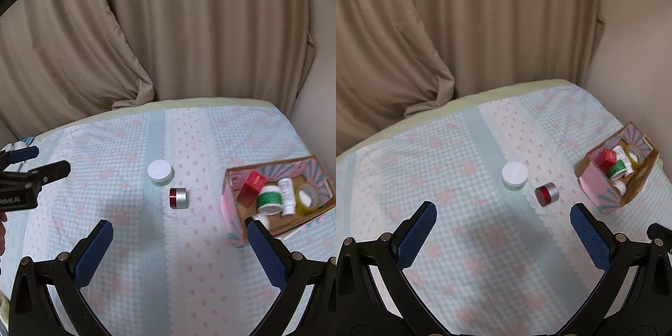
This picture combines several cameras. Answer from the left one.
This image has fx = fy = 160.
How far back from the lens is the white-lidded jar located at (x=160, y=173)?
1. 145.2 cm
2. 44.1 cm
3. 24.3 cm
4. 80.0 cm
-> 2. 44.1 cm
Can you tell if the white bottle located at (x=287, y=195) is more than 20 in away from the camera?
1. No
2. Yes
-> 1. No
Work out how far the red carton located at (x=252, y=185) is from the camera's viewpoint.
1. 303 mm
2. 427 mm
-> 1. 303 mm
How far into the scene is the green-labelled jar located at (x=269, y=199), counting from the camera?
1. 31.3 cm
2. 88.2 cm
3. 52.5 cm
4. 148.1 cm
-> 1. 31.3 cm
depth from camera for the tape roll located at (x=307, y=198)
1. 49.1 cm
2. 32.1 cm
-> 2. 32.1 cm
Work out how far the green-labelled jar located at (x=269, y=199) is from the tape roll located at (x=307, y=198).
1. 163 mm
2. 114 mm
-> 1. 163 mm
